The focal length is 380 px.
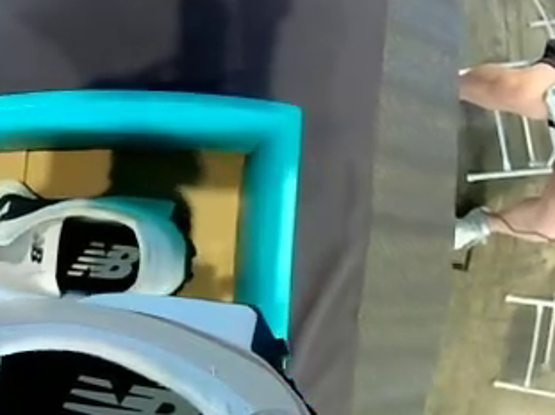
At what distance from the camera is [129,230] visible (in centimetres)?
27.8

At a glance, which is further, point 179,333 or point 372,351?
point 372,351

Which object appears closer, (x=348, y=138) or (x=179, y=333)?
(x=179, y=333)

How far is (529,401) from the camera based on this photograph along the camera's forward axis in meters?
1.45

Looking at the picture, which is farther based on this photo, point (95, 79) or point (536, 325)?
point (536, 325)

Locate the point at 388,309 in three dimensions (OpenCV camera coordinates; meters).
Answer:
(0.120, 0.109, 0.386)

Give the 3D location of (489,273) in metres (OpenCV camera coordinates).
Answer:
(0.865, 0.241, 1.352)

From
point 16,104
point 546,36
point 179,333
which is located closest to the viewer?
point 179,333

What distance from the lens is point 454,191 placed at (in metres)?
0.41

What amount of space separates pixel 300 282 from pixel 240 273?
71 millimetres

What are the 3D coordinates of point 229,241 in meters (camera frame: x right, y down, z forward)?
(-0.044, 0.030, 0.340)

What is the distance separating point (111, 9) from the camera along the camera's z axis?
12.54 inches

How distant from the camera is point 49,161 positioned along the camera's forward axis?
0.979ft

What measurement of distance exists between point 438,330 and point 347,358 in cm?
12.4

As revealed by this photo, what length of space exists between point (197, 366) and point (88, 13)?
0.38 metres

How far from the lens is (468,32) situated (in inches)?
53.80

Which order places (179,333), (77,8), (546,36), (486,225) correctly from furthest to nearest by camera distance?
(546,36) → (486,225) → (77,8) → (179,333)

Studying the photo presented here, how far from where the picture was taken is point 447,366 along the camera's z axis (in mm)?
1293

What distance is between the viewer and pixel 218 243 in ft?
1.11

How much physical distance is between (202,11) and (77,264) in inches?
10.36

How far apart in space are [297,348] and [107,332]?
307mm

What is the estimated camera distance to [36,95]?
0.589 ft

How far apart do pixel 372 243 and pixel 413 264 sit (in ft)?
0.19
